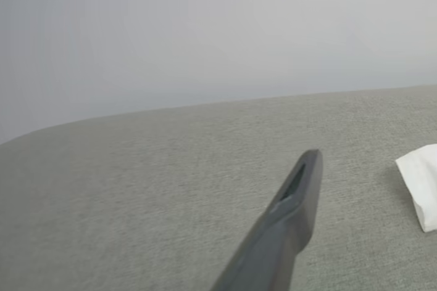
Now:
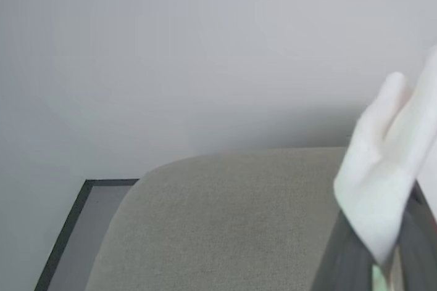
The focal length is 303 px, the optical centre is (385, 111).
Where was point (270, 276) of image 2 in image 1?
[90, 218]
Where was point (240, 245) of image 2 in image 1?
[56, 200]
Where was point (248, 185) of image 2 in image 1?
[79, 146]
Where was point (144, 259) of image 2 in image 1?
out of view
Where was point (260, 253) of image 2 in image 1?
[82, 200]
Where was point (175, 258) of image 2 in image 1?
out of view
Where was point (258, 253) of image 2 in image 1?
[79, 201]
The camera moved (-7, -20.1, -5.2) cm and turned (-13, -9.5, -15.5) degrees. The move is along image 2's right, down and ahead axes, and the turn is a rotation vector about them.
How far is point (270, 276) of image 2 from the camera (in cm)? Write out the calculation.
In image 1: (90, 218)
Lens distortion: too large to triangulate
Estimated depth ≈ 30.9 cm
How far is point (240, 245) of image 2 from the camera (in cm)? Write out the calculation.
In image 1: (56, 200)
Lens distortion: too large to triangulate
Estimated depth ≈ 32.9 cm
